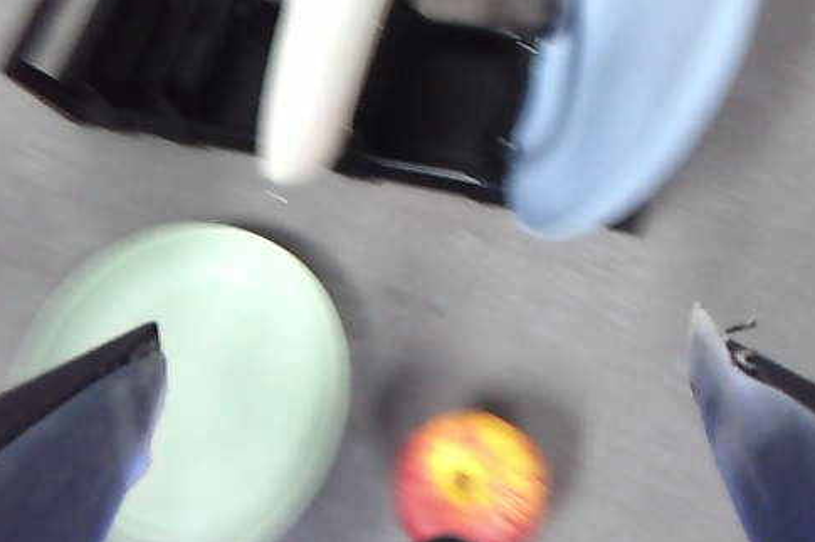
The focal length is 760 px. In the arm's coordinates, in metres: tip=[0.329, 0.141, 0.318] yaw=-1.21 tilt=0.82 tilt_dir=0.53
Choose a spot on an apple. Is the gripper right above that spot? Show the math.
Apple: at (473, 474)
Spot straight below the gripper: (525, 473)
Gap right in the image ≈ -0.024 m
Gap up in the image ≈ -0.001 m
Image right, in the arm's axes = (cos(yaw), sin(yaw)) = (cos(-1.21), sin(-1.21)) = (0.353, -0.936)
Image up, in the arm's axes = (-sin(yaw), cos(yaw)) = (0.936, 0.353)
Move = gap right × image right + gap up × image up = -0.024 × (0.353, -0.936) + (-0.001) × (0.936, 0.353) = (-0.009, 0.022) m
Goal = tip + move = (0.329, 0.141) + (-0.009, 0.022) = (0.320, 0.163) m
Distance to move = √((-0.009)² + 0.022²) = 0.024 m
Lined up (within 0.02 m)? 0.024 ≥ 0.02, so no
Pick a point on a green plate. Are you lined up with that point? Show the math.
Green plate: at (247, 435)
Spot straight below the gripper: (525, 473)
Gap right in the image ≈ -0.159 m
Gap up in the image ≈ 0.027 m
Image right, in the arm's axes = (cos(yaw), sin(yaw)) = (cos(-1.21), sin(-1.21)) = (0.353, -0.936)
Image up, in the arm's axes = (-sin(yaw), cos(yaw)) = (0.936, 0.353)
Move = gap right × image right + gap up × image up = -0.159 × (0.353, -0.936) + 0.027 × (0.936, 0.353) = (-0.031, 0.158) m
Goal = tip + move = (0.329, 0.141) + (-0.031, 0.158) = (0.298, 0.299) m
Distance to move = √((-0.031)² + 0.158²) = 0.161 m
Lined up (within 0.02 m)? 0.161 ≥ 0.02, so no
